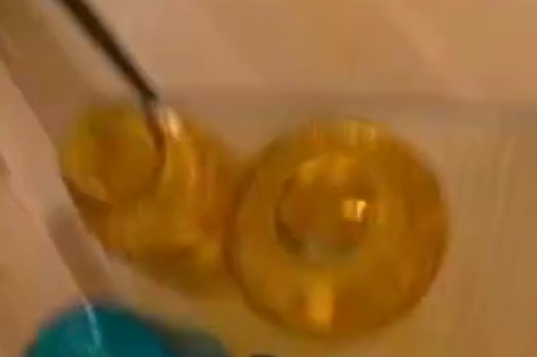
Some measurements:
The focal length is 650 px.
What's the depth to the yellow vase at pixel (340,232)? 0.188 m
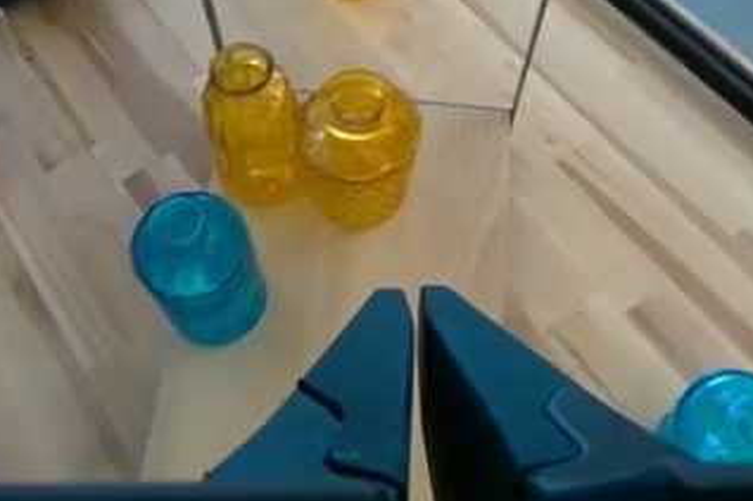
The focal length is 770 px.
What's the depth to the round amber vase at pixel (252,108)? 0.431 m
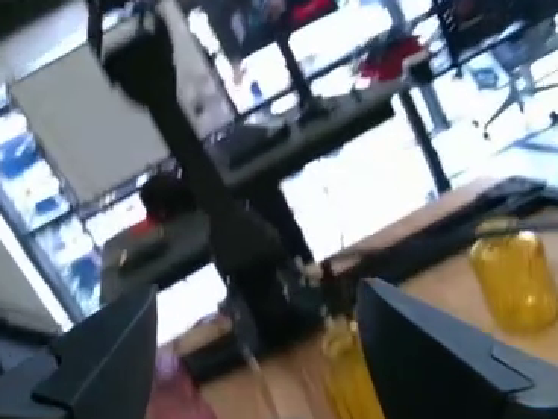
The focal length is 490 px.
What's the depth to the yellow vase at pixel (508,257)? 0.435 m
